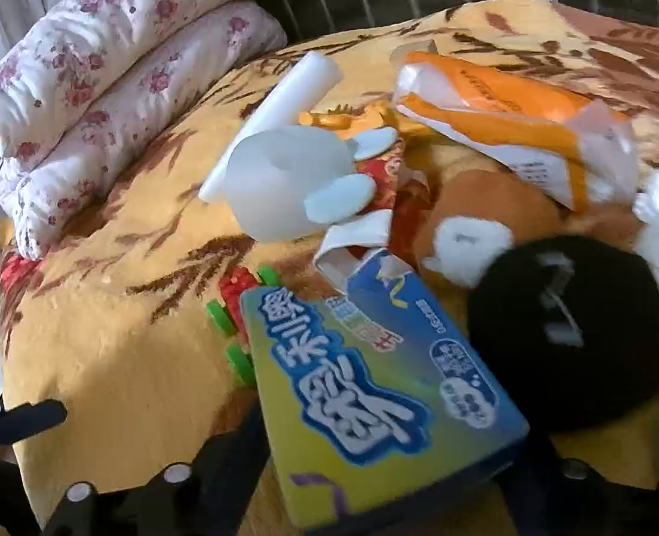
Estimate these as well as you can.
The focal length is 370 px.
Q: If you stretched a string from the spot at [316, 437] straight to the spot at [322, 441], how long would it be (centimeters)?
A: Close to 0.2 cm.
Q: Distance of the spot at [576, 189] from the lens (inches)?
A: The depth is 4.4 in.
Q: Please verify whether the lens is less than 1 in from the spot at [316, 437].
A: No.
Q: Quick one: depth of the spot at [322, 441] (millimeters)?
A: The spot at [322, 441] sits about 68 mm away.
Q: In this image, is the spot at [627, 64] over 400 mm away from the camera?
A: No.
